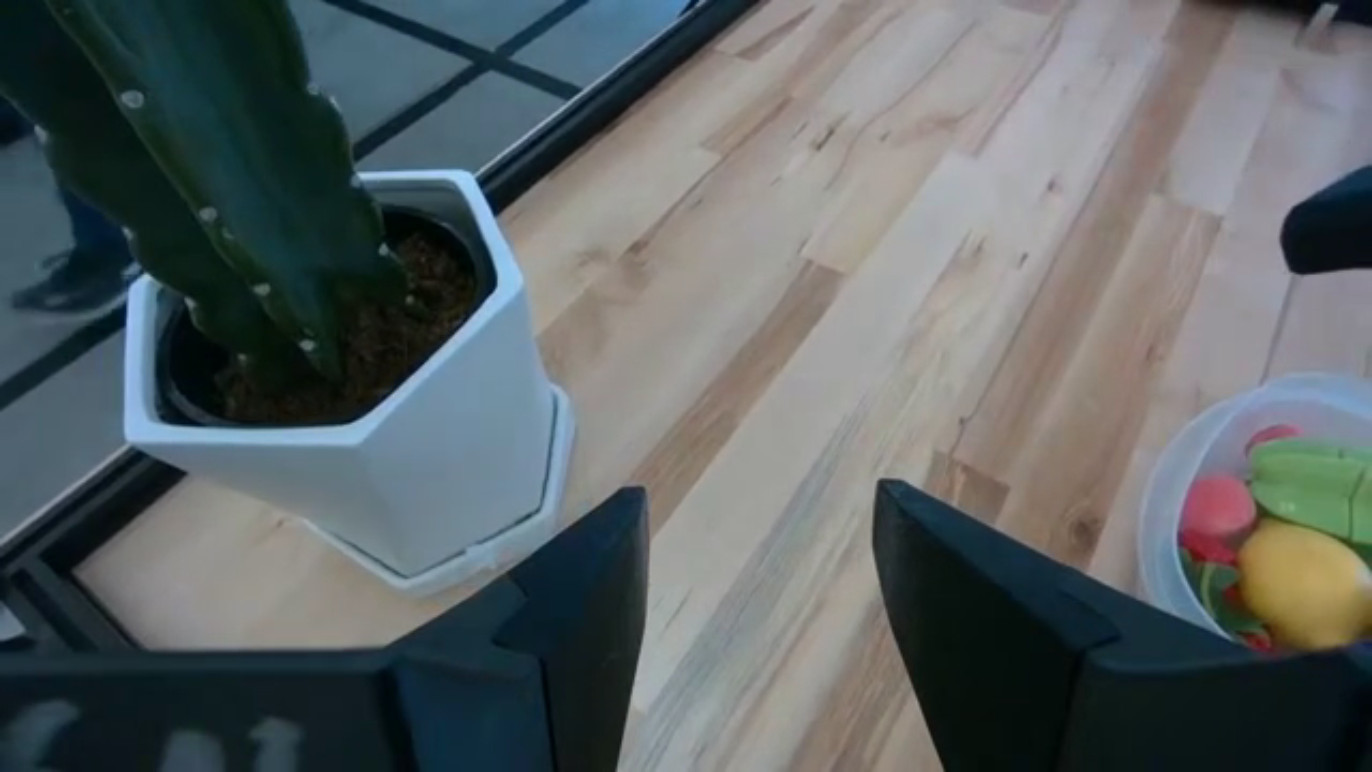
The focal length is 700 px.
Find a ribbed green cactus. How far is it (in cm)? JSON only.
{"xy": [198, 61], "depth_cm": 16.0}
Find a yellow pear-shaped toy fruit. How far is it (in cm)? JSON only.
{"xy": [1302, 575], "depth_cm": 27.8}
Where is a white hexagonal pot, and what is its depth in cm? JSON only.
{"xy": [421, 483], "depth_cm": 24.5}
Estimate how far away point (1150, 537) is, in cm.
30.8
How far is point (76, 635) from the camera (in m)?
0.31
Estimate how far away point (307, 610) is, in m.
0.32
